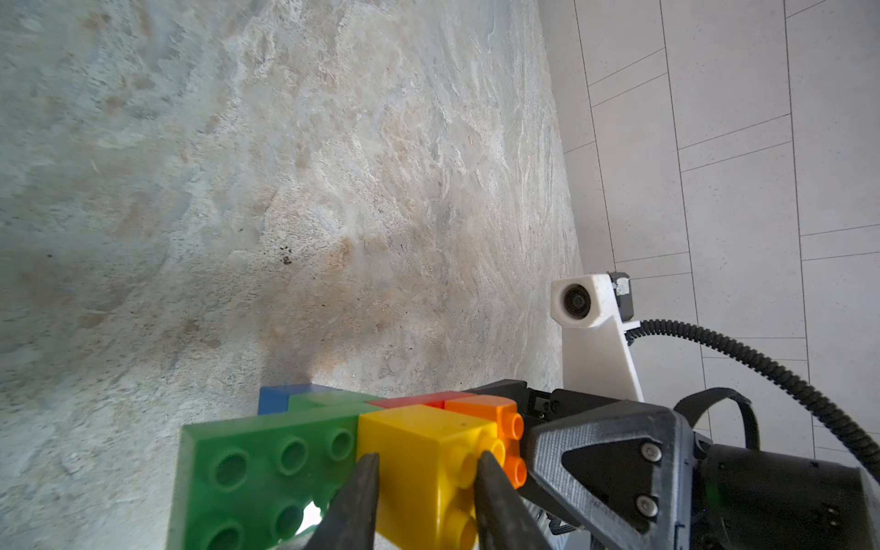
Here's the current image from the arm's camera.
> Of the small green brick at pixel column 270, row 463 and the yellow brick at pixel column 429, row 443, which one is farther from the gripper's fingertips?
small green brick
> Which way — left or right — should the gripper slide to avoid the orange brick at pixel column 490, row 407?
left
